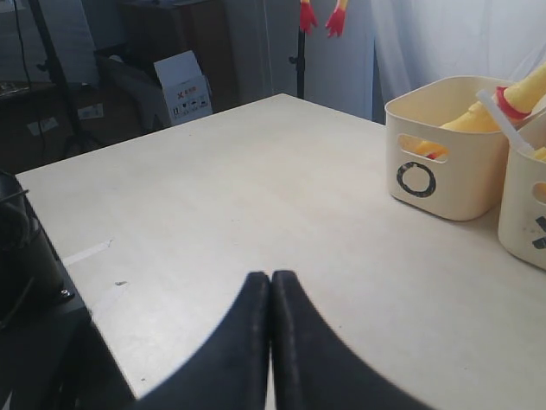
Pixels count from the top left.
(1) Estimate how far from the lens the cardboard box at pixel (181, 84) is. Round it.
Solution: around 179 centimeters
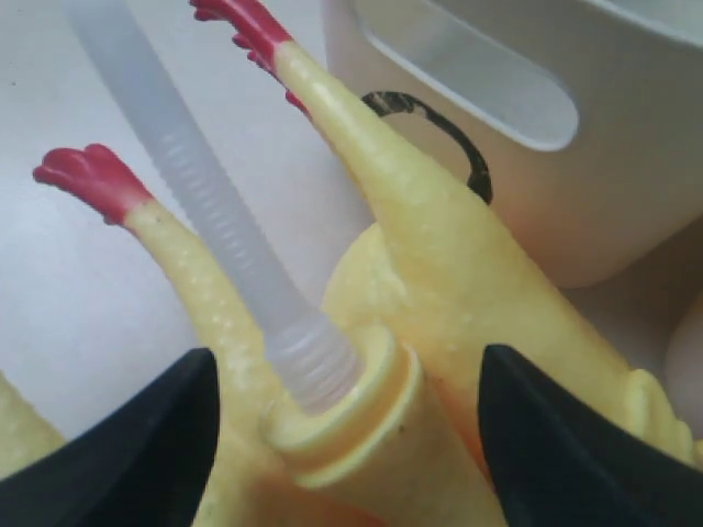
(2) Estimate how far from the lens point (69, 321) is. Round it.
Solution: around 23 centimeters
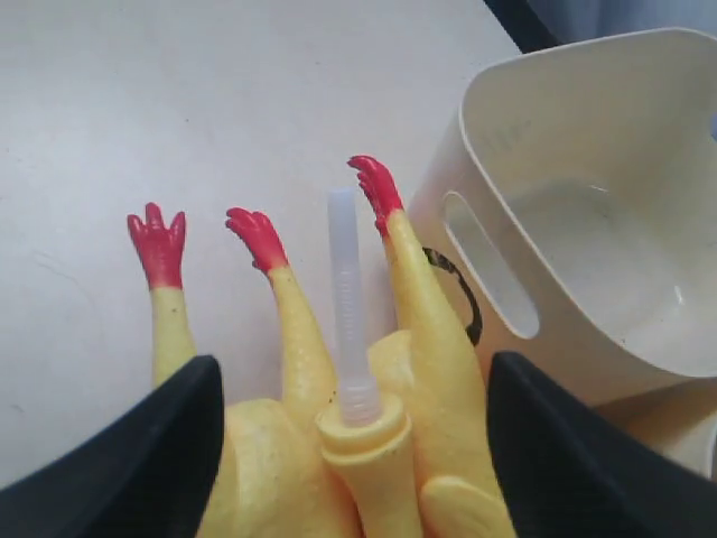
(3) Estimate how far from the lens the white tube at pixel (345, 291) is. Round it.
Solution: around 23 centimeters
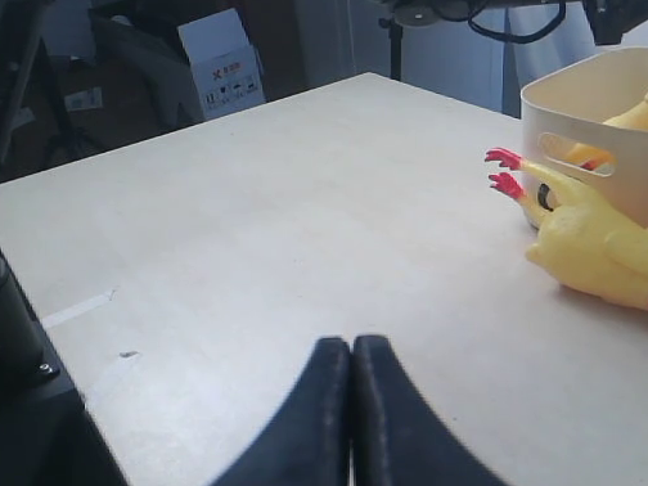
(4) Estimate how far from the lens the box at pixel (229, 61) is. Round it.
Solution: around 182 centimeters
